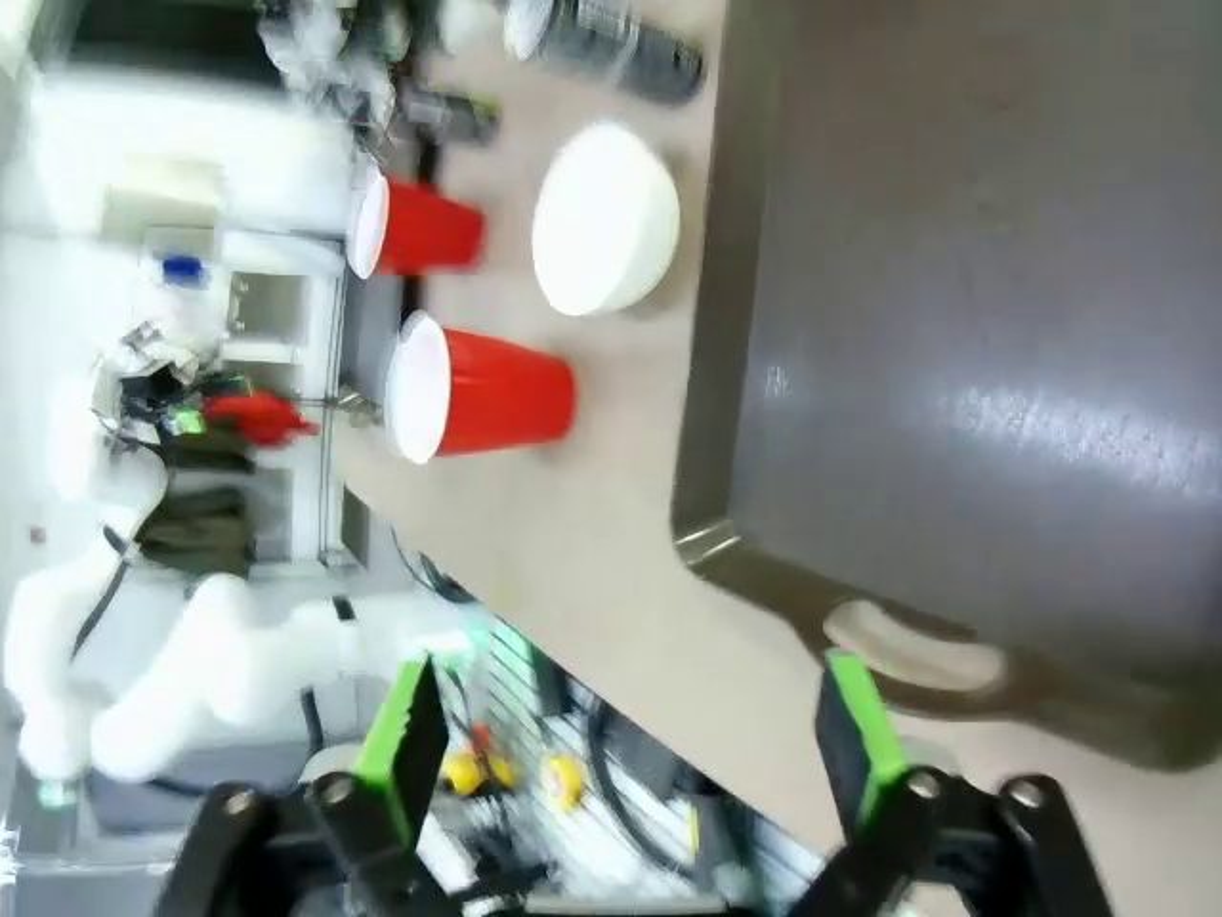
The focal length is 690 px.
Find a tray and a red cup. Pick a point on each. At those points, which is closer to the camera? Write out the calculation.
Tray: pixel (951, 419), depth: about 26.0 cm
Red cup: pixel (464, 392), depth: about 42.9 cm
Comparison: 26.0 < 42.9
Answer: tray
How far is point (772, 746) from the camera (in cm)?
34.3
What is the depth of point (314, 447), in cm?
417.7
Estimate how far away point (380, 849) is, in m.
0.08
